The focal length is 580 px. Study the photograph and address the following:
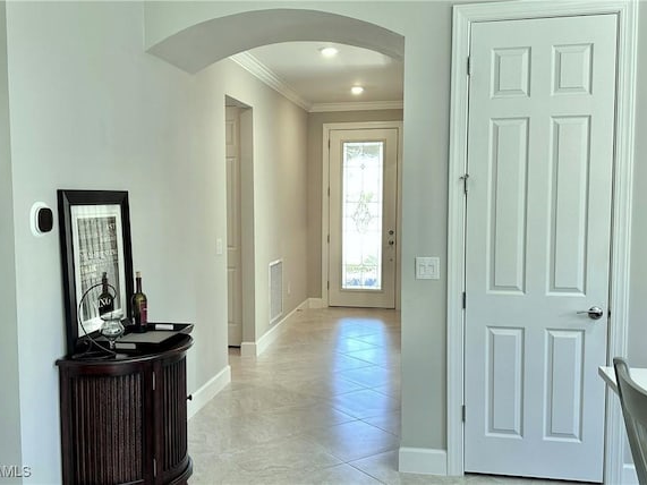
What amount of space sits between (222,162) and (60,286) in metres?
2.18

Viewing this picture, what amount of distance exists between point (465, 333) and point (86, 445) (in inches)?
72.8

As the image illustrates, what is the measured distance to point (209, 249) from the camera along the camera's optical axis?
4.26 meters

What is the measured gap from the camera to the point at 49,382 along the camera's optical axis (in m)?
2.42

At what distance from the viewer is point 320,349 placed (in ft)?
18.4

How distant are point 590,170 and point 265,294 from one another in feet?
11.8

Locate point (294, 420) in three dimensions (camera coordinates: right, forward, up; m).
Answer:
(-0.19, 3.80, -1.16)

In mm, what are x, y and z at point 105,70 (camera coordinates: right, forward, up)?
(-1072, 2859, 846)

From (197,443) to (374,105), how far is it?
5.09 metres

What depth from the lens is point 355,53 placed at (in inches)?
191

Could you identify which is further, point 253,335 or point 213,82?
point 253,335

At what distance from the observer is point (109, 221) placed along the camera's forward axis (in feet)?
9.43

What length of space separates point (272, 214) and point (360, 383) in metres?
2.15

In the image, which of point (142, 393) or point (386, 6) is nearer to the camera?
point (142, 393)

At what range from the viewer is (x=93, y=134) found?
2.76 m

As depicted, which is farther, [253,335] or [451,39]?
[253,335]

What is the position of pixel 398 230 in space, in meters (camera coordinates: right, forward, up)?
(0.95, 7.42, 0.15)

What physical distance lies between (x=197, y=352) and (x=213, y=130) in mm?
1605

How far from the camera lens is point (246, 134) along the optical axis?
17.4 ft

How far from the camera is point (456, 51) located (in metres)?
2.89

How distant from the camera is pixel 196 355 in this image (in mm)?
4002

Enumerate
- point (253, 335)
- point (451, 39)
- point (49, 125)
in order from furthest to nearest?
point (253, 335)
point (451, 39)
point (49, 125)

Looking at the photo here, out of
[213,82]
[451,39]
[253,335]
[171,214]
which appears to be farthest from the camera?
[253,335]
